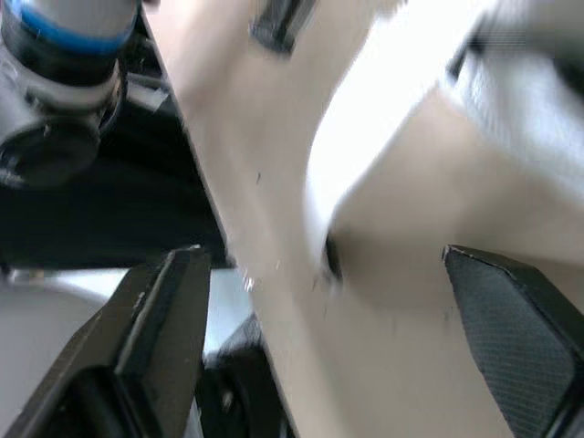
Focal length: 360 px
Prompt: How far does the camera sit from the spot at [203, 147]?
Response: 233 mm

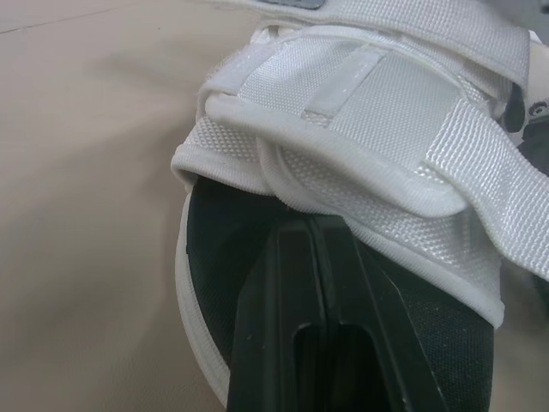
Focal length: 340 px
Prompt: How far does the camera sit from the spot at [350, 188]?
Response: 81 mm

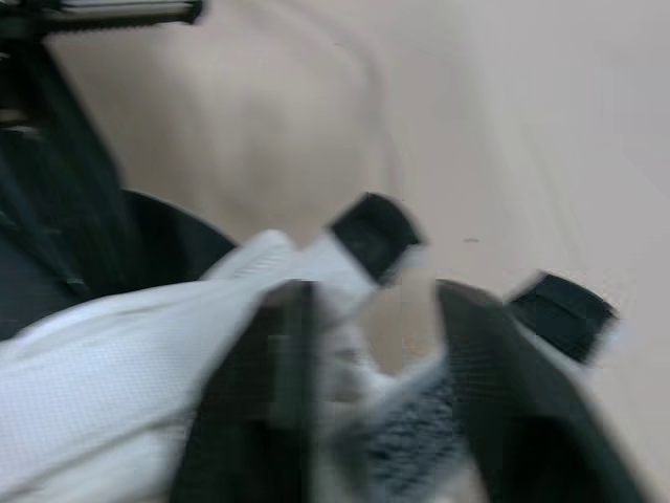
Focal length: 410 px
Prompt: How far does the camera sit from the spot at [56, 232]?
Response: 98 mm

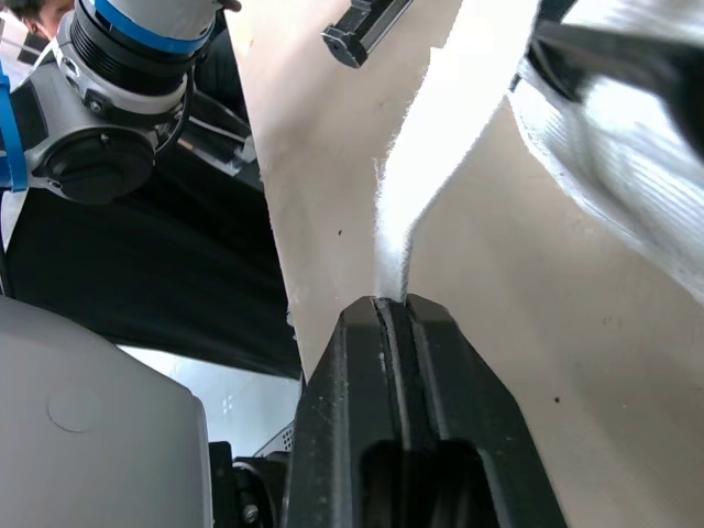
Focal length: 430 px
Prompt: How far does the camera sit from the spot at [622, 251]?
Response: 94 mm

